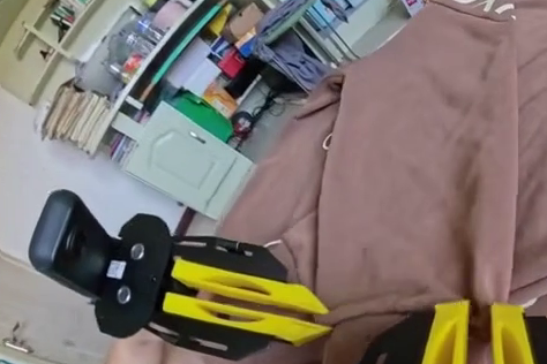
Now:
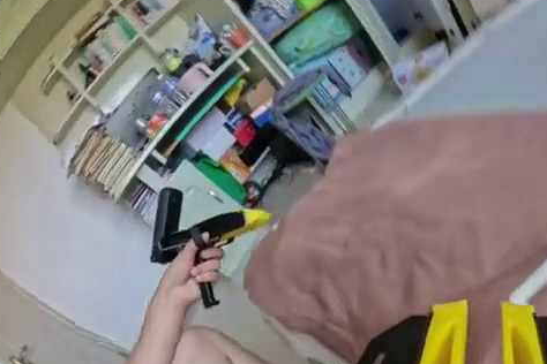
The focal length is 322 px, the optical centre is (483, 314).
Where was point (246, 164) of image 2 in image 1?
[232, 96]
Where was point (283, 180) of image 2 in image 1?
[275, 110]
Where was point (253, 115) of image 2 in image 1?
[238, 44]
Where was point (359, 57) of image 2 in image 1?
out of view
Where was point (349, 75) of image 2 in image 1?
out of view
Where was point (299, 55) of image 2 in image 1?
out of view
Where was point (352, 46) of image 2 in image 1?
out of view
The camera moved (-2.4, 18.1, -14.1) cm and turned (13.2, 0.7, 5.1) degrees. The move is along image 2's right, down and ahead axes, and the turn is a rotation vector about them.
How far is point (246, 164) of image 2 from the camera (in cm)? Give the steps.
In image 1: (232, 96)
Lens distortion: too large to triangulate
Depth by eye ≈ 179.2 cm
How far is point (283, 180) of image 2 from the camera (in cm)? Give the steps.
In image 1: (275, 110)
Lens distortion: too large to triangulate
Depth by eye ≈ 204.4 cm
